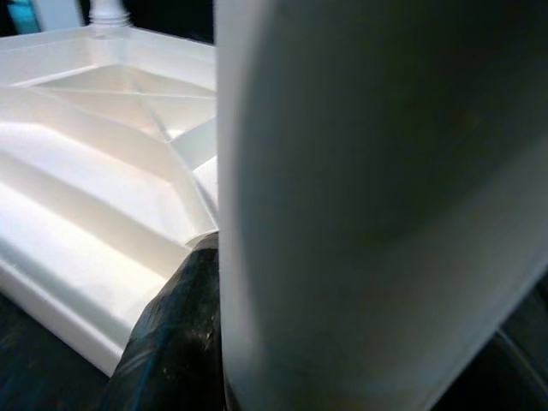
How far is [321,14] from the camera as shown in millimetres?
55

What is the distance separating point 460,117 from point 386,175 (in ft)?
0.04

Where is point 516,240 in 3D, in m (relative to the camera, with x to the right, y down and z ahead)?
(0.053, 0.009, 0.076)

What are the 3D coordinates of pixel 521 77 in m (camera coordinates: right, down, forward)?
(0.037, -0.018, 0.052)

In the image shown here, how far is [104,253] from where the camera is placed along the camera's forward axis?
141 mm

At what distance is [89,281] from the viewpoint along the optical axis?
0.13 m

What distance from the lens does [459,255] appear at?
0.06 m

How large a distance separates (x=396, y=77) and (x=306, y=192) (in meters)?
0.02

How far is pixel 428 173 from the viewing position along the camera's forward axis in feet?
0.18

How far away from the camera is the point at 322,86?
5.7 centimetres

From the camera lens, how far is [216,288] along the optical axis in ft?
0.21

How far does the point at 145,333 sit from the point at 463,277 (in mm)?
58

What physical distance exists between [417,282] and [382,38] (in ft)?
0.13

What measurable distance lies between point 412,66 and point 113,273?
0.13 meters

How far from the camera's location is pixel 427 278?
6.1 cm

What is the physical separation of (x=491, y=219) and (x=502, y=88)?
2.4 cm

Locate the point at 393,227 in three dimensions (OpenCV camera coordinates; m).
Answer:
(0.019, 0.004, 0.056)

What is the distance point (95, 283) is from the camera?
0.13 meters
